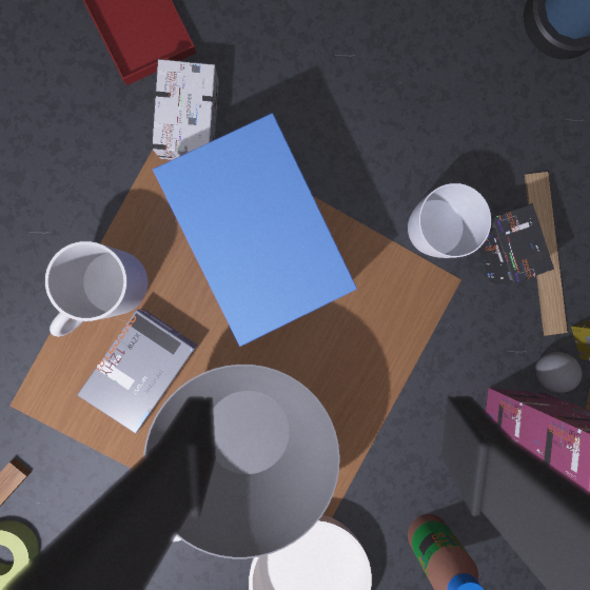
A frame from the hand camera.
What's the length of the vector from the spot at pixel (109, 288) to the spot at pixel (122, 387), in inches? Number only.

4

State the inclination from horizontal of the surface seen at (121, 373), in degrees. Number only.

0

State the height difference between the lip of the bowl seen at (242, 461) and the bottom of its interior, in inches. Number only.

3

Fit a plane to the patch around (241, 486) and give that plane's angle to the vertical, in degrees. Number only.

32

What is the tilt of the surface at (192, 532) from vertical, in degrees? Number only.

18

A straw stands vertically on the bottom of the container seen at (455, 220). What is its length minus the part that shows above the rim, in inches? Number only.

2

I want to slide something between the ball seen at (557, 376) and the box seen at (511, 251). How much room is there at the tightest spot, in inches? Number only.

3

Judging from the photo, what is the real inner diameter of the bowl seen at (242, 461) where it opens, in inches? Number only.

7

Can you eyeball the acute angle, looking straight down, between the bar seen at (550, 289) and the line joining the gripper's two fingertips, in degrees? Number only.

83

